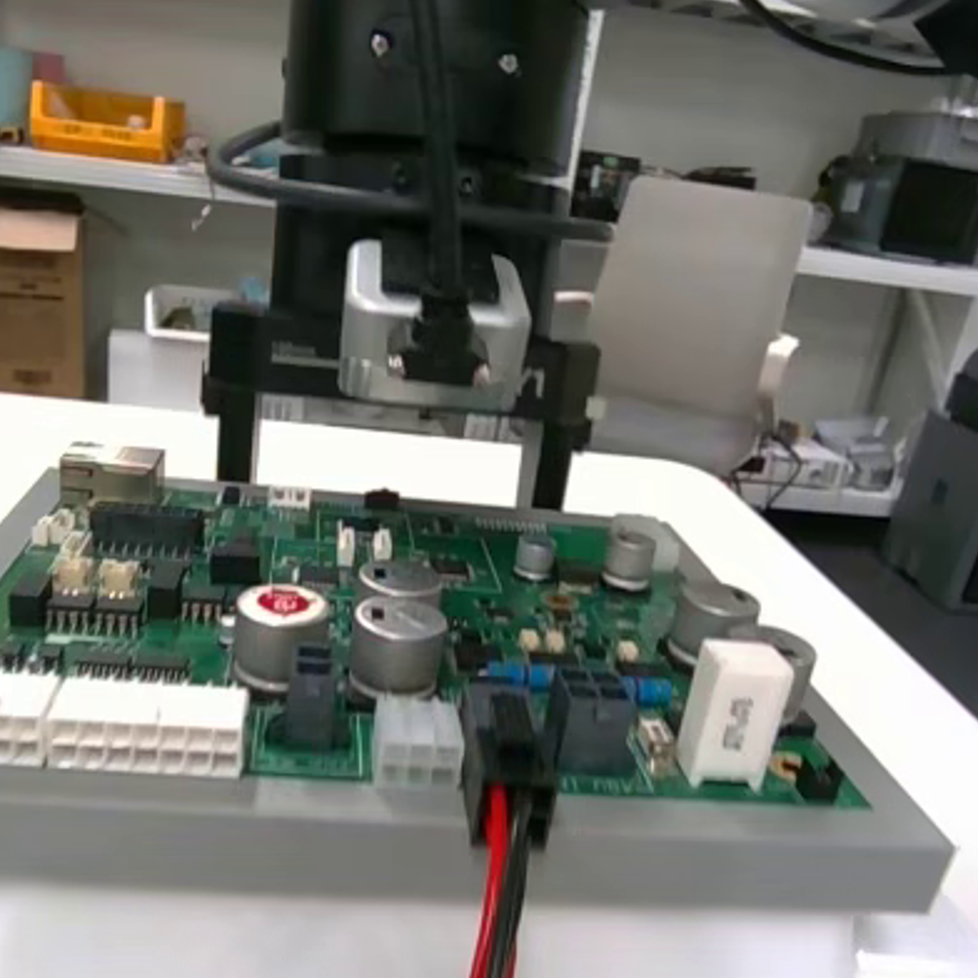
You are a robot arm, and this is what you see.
Q1. what's the camera-frame offset from the black connector seen at <500, 732> to the small white connector seen at <407, 742> (left/right, up/down, forward/back)? Answer in inches.
A1. left 0.6 inches, down 0.1 inches, forward 0.2 inches

Q2. Check this for me: is the small white connector seen at <407, 742> narrower than 1 inch? (yes/no)
A2. yes

